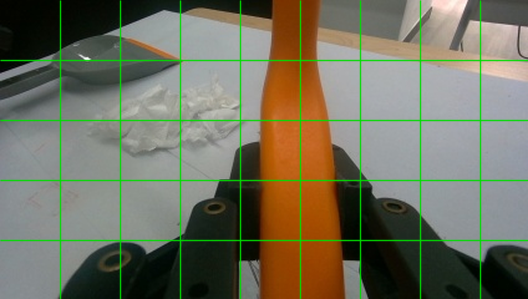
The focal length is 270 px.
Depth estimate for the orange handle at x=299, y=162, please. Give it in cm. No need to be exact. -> Around 8 cm
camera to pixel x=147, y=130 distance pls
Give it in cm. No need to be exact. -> Around 29 cm
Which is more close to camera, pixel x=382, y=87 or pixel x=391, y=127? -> Pixel x=391, y=127
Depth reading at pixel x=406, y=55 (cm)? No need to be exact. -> Around 41 cm
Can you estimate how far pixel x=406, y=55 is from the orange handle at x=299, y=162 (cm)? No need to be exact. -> Around 41 cm
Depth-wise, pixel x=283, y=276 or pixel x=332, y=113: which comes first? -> Pixel x=283, y=276
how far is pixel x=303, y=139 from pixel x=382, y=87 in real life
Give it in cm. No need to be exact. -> Around 28 cm
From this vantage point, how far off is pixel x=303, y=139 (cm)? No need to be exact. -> Around 9 cm
